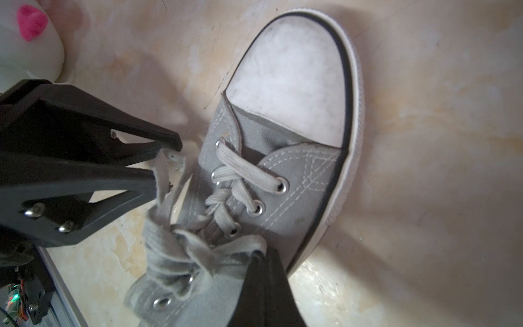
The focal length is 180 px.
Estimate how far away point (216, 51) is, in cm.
15.5
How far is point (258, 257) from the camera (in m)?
0.090
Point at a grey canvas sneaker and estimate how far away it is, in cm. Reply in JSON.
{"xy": [273, 173], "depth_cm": 9.0}
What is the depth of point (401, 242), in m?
0.102
